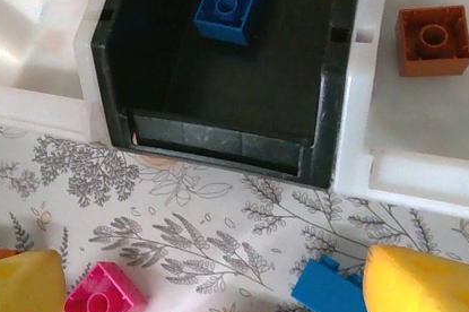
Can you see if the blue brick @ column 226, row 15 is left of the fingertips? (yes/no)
No
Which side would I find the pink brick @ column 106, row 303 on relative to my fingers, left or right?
left
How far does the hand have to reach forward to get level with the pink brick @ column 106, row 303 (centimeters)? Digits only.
9
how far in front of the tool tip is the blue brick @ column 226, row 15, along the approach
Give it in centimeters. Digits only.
19
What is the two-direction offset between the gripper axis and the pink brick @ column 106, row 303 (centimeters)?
left 5 / down 12
